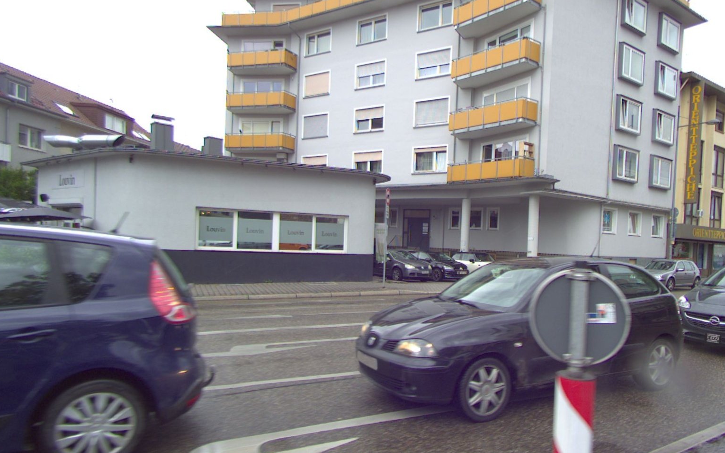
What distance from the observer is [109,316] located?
3.23 m

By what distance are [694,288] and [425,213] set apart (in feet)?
84.3

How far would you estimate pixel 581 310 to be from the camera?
2.08m

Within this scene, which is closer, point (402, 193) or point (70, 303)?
point (70, 303)

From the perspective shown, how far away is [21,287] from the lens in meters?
3.21

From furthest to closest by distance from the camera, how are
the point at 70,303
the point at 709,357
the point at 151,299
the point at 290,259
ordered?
the point at 290,259
the point at 709,357
the point at 151,299
the point at 70,303

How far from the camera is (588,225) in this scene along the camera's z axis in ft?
82.3

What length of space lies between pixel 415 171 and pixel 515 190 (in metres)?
6.75

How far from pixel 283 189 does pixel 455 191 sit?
1266 centimetres

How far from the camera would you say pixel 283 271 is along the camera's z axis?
1740 centimetres

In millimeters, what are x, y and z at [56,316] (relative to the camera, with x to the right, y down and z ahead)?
(-1976, 565, 3133)

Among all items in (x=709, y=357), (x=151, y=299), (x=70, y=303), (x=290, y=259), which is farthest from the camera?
(x=290, y=259)

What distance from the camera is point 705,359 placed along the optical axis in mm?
6665

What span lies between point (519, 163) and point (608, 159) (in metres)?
6.64

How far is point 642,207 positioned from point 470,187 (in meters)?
11.3

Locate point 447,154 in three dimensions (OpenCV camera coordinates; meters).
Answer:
(5.01, -4.03, 27.25)

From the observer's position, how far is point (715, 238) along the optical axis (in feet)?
110

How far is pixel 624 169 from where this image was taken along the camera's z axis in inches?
1023

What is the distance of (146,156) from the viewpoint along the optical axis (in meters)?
15.8

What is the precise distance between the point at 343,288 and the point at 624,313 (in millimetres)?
13999

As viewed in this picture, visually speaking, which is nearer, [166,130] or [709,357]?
[709,357]

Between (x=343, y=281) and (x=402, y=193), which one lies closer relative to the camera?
(x=343, y=281)

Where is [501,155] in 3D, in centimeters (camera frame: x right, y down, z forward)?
(755, -368, 2506)
